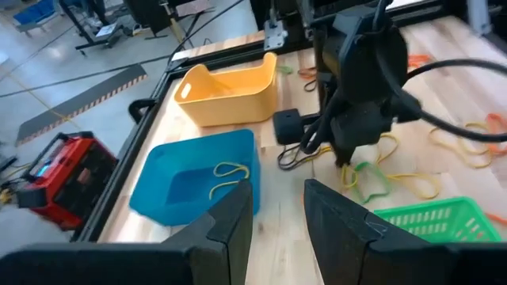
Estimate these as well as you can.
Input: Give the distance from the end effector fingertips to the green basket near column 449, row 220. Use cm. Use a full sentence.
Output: The gap from the gripper tips to the green basket near column 449, row 220 is around 26.0 centimetres.
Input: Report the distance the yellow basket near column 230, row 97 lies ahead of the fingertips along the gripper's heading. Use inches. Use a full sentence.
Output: In the pointing direction, the distance still to close between the jaws and the yellow basket near column 230, row 97 is 14.3 inches.
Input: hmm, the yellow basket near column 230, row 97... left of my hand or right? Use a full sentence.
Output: Relative to the gripper, the yellow basket near column 230, row 97 is on the left.
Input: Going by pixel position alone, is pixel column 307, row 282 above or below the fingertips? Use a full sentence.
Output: Pixel column 307, row 282 appears below the fingertips in the picture.
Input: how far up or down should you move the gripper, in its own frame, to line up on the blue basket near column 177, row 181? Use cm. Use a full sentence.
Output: The up/down offset of the blue basket near column 177, row 181 from the tool axis, in the end effector's frame, is 16.3 centimetres down.
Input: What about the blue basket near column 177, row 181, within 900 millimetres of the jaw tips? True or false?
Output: True
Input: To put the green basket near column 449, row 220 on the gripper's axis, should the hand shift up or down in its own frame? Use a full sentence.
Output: In gripper coordinates, the vertical direction toward the green basket near column 449, row 220 is down.
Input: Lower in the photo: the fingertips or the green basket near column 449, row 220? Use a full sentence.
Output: The green basket near column 449, row 220 is lower in the photo.
